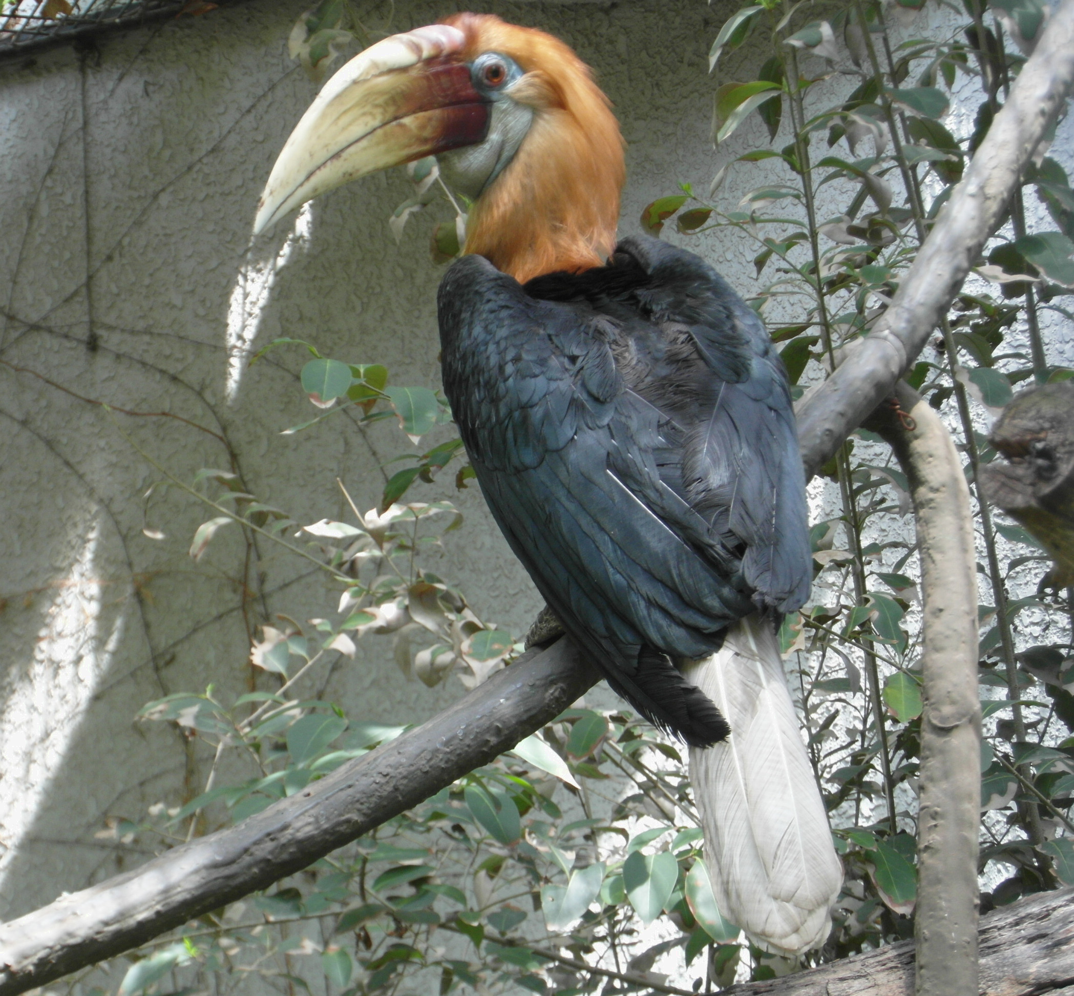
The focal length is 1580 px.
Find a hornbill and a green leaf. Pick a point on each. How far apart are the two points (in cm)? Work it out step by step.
Hornbill: pixel (609, 427), depth ≈ 108.1 cm
Green leaf: pixel (708, 906), depth ≈ 111.1 cm
Difference in the image plane ≈ 34.3 cm
Depth difference = 111.1 - 108.1 = 3.0 cm
Total distance = √(difference in the image plane² + depth difference²) = √(34.3² + 3.0²) = 34.4 cm
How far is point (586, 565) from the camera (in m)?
1.051
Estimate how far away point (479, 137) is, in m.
1.351
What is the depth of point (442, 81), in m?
1.339
